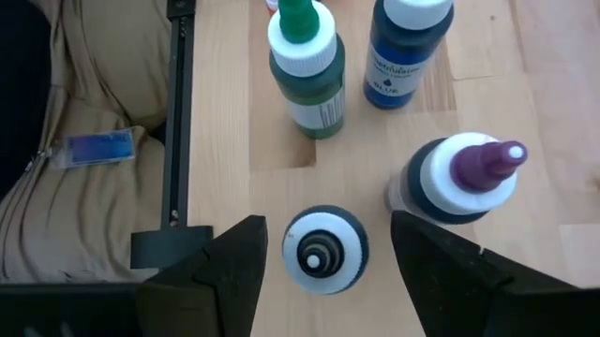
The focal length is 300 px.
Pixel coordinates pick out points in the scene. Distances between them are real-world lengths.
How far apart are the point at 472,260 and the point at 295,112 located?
116mm

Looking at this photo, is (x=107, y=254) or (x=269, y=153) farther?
(x=107, y=254)

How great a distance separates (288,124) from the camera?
8.34 inches

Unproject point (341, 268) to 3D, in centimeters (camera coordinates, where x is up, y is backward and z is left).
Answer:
(-3.2, -9.8, -1.3)

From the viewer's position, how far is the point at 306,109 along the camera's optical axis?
155mm

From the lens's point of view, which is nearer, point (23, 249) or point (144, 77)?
point (23, 249)

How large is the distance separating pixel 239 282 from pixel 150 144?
0.460 meters

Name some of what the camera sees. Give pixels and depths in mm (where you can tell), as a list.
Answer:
- white cap [355, 256]
- black frame rail [178, 111]: 228 mm

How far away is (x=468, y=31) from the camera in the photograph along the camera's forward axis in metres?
0.204

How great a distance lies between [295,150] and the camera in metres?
0.208

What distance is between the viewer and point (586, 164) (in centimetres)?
17.2

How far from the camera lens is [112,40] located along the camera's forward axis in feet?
1.644

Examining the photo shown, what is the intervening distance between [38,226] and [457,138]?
515 millimetres

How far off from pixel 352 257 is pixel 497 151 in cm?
5.2

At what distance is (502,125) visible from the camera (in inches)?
7.32

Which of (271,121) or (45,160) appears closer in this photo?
(271,121)

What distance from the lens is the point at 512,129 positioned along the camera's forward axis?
0.603ft

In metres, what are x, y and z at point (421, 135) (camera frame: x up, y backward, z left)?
(0.023, -0.197, -0.078)
